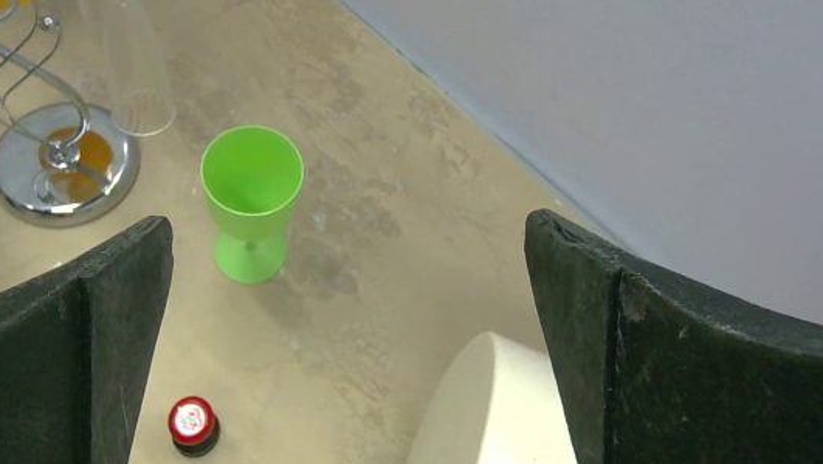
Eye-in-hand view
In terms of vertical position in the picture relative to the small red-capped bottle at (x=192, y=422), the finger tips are further up.
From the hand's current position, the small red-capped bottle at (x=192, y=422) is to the left.
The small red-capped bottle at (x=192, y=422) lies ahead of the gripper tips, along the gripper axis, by 5.2 cm.
